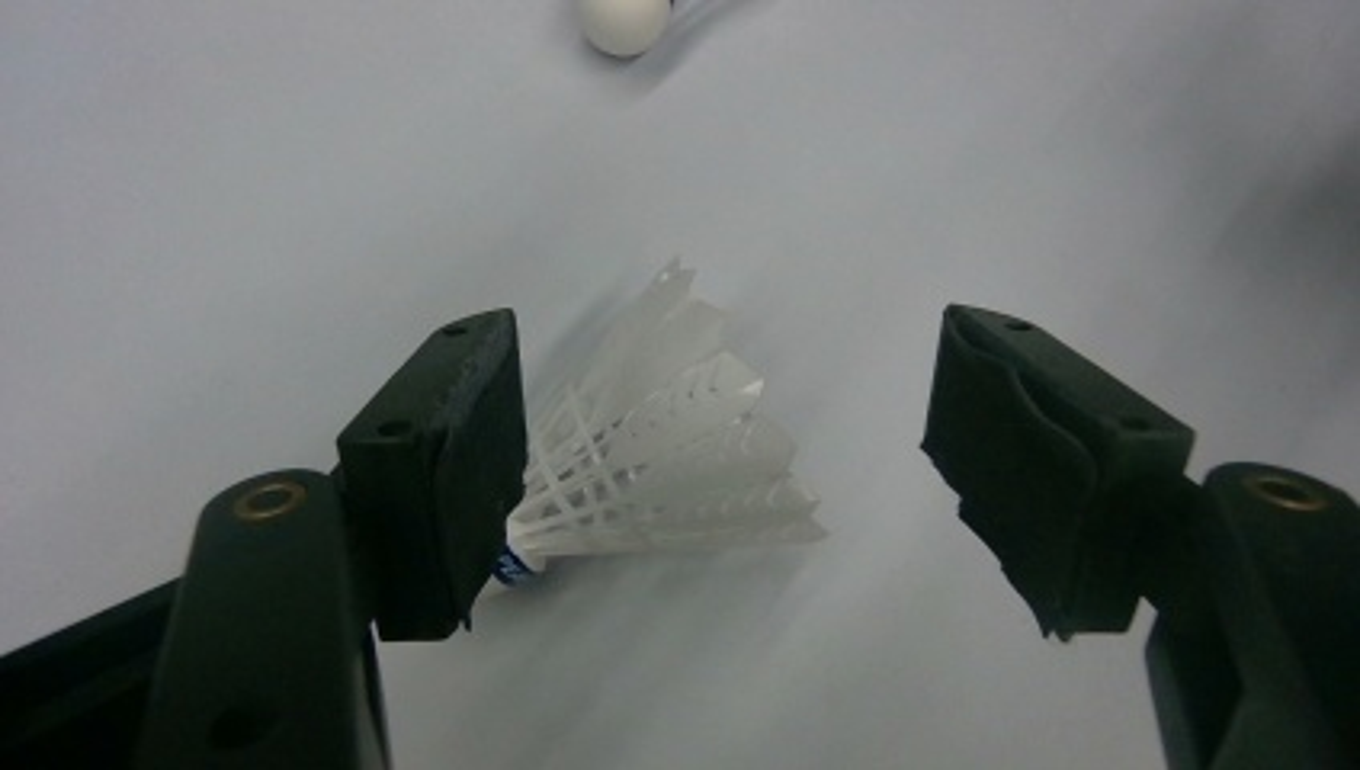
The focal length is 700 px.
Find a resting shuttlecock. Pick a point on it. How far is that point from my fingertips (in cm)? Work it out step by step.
Where the fingertips would meet: at (743, 425), depth ≈ 11.2 cm
Resting shuttlecock: at (659, 473), depth ≈ 12.6 cm
Forward = object depth - fingertip depth = 12.6 - 11.2 = 1.4 cm
Right of the fingertips ≈ -1.4 cm
Down from the fingertips ≈ 1.0 cm
Total distance = √(forward² + right² + down²) = √(1.4² + (-1.4)² + 1.0²) = 2.2 cm
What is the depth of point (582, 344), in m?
0.177
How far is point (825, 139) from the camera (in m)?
0.206
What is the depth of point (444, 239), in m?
0.179
